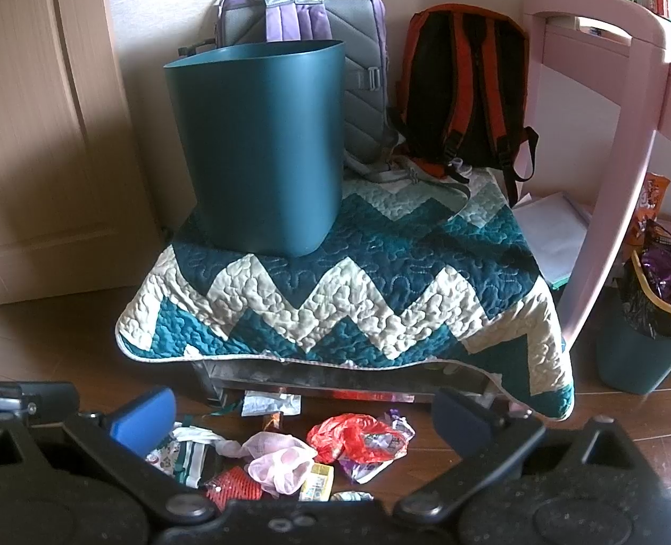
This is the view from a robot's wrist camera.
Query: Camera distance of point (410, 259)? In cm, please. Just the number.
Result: 57
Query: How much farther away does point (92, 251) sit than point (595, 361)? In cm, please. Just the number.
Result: 16
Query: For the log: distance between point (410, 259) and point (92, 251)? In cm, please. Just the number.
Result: 95
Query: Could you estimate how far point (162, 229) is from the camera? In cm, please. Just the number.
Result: 109
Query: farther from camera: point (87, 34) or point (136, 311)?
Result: point (87, 34)
